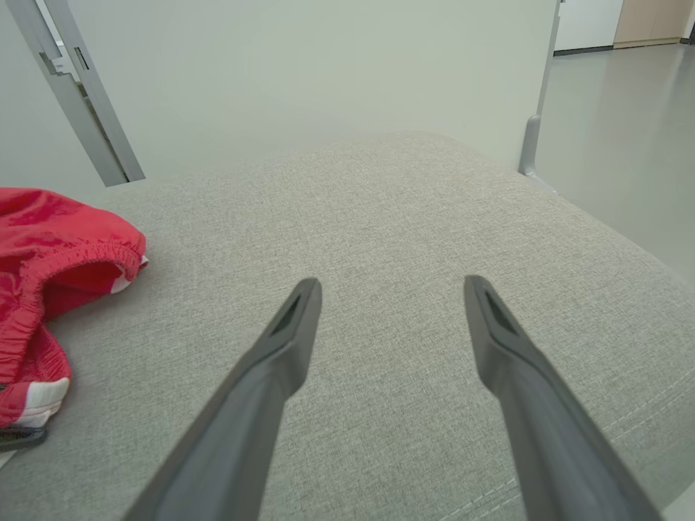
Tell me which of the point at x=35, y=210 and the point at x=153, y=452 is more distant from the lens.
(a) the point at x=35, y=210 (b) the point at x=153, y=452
a
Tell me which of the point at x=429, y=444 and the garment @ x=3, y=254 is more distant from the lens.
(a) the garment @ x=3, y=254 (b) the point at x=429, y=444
a
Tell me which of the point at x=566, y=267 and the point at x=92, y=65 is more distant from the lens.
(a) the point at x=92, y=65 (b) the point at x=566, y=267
a
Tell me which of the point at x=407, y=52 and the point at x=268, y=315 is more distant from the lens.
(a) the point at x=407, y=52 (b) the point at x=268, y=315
a
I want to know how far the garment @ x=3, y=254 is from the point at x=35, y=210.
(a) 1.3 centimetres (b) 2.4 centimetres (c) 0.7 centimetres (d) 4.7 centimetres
d
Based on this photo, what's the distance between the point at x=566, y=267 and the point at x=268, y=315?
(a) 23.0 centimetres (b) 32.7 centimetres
a
